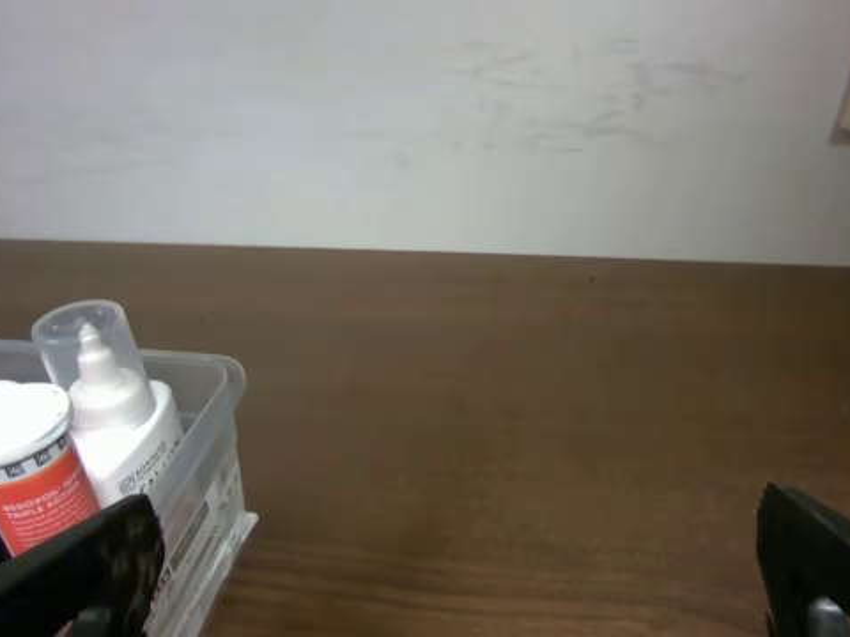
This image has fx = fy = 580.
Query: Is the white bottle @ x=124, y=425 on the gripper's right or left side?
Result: Going by the photo, left.
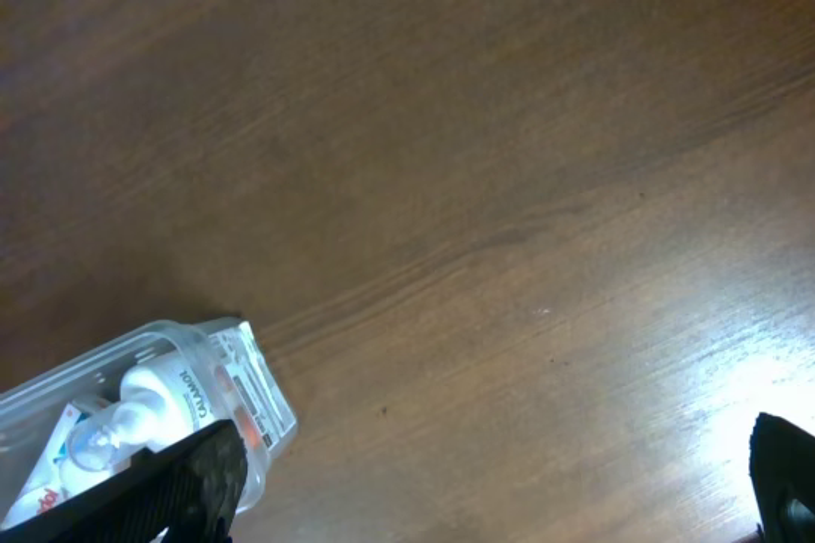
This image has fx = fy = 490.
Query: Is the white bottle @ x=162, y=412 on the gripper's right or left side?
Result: Going by the photo, left.
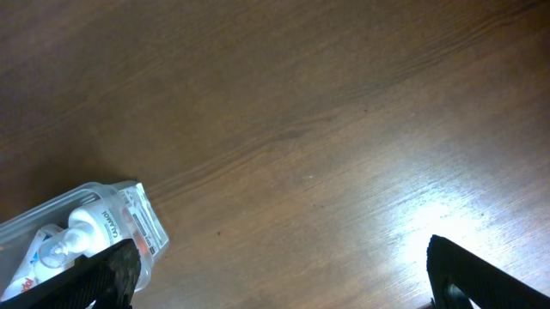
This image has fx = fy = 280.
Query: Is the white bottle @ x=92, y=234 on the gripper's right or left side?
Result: Going by the photo, left.
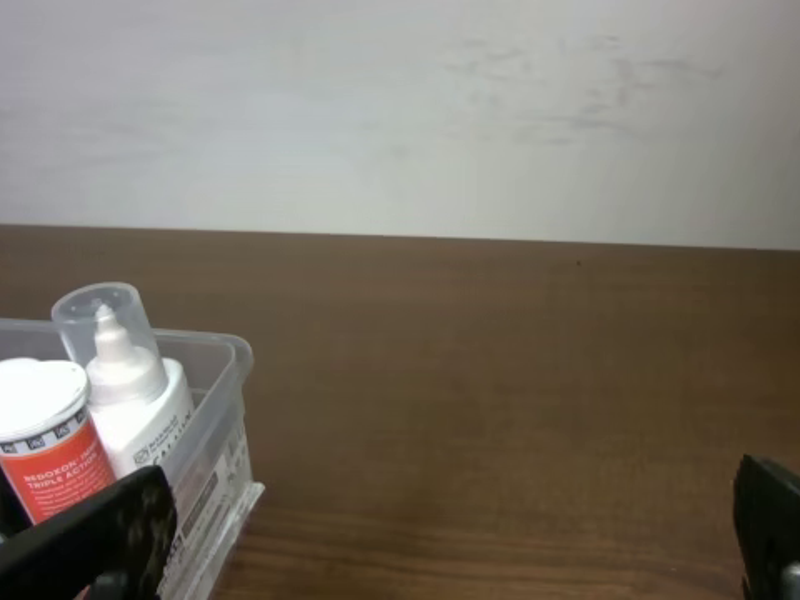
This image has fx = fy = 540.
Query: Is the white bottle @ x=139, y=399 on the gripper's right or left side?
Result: Going by the photo, left.
